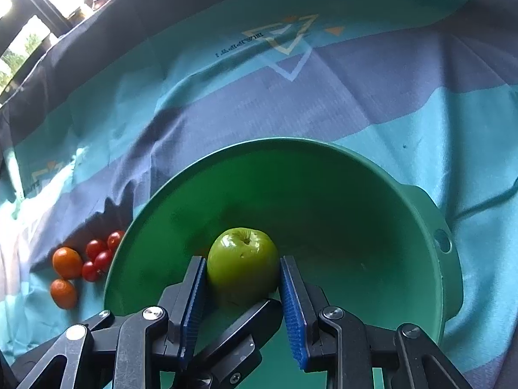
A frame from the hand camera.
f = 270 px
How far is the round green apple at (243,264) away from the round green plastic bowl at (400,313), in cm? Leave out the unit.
10.4
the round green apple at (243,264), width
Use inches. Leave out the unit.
1.2
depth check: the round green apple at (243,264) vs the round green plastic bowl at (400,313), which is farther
round green plastic bowl
